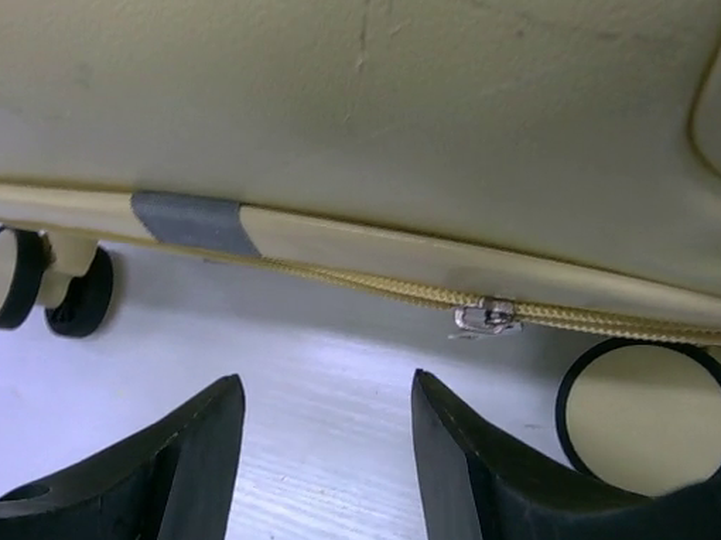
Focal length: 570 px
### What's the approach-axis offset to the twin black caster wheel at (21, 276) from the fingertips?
4.0 inches

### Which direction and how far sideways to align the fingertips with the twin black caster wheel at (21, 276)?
Left by 5.7 inches

